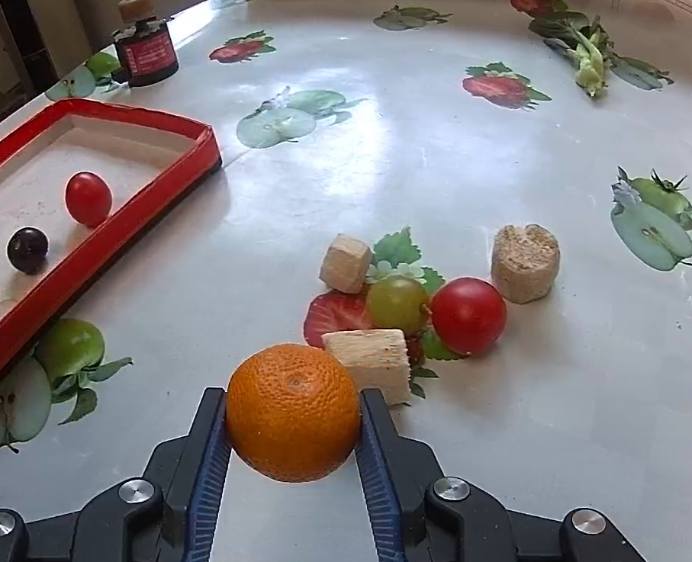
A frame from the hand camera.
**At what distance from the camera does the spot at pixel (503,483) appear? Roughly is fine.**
160 mm

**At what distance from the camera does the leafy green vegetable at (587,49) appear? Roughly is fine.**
369 mm

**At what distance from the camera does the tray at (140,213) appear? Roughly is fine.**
243 mm

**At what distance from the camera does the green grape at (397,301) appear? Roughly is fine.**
194 mm

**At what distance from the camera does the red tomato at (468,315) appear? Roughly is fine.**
184 mm

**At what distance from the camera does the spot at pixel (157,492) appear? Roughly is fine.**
70 mm

